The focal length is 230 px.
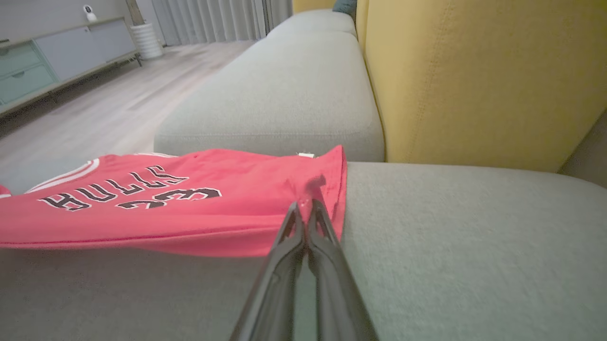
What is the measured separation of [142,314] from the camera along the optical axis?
18.9 cm

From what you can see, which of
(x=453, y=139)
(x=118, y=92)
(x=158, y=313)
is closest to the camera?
(x=158, y=313)

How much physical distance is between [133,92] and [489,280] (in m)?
2.48

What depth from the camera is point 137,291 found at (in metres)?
0.20

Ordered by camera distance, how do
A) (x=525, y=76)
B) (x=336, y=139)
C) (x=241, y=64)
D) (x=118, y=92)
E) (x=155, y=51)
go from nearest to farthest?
(x=525, y=76) → (x=336, y=139) → (x=241, y=64) → (x=118, y=92) → (x=155, y=51)

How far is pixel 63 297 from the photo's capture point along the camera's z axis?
0.670 feet

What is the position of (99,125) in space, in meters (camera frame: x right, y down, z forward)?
(-1.315, -0.413, 1.464)

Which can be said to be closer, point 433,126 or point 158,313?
point 158,313

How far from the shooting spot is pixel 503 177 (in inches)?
12.31

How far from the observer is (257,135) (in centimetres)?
51.1

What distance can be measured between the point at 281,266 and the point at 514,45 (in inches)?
16.35

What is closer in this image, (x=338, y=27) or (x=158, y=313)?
(x=158, y=313)

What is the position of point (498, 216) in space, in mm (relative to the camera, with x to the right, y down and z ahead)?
(212, 30, 249)

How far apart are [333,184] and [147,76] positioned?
2.70 metres

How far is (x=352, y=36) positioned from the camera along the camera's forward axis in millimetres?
1188

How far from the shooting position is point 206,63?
2.42 m

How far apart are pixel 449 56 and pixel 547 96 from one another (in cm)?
16.0

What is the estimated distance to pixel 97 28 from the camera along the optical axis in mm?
2052

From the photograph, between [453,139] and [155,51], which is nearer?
[453,139]

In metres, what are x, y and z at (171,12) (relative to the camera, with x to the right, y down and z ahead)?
(-1.816, -2.442, 3.116)

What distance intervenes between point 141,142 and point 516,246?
1510 mm

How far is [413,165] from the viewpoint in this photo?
0.35 metres

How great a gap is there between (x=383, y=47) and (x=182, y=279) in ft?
2.27
